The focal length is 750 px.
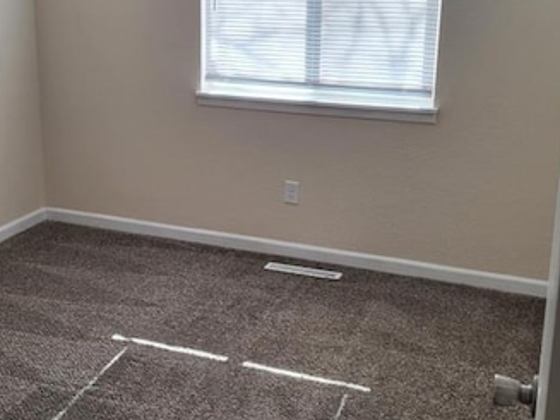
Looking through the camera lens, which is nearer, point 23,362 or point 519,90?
point 23,362

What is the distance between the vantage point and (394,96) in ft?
12.3

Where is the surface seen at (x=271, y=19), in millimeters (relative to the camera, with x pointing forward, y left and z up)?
(3813, 45, 974)

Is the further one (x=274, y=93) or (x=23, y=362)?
(x=274, y=93)

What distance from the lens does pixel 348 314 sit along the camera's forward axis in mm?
3438

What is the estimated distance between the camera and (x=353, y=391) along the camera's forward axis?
9.29 ft

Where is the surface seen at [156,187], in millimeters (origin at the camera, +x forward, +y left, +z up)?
(4225, 703, 127)

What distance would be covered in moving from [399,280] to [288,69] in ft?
3.94

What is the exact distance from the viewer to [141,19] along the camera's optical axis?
397 centimetres

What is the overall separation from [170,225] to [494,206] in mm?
1730

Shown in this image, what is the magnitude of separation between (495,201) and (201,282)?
145 centimetres

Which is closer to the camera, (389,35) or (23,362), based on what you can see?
(23,362)

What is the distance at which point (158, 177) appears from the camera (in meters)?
4.20

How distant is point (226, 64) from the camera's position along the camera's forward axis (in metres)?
3.98

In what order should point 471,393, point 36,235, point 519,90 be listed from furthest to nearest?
point 36,235
point 519,90
point 471,393

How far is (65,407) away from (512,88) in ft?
7.72

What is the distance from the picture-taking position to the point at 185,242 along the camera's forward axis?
4228mm

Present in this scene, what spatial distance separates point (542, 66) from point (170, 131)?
1.89 metres

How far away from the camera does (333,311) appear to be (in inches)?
136

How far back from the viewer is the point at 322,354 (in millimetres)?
3083

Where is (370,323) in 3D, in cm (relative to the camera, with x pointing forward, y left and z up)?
(337, -39, -49)

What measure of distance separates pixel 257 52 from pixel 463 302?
159cm

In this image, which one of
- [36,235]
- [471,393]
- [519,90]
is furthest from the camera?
[36,235]
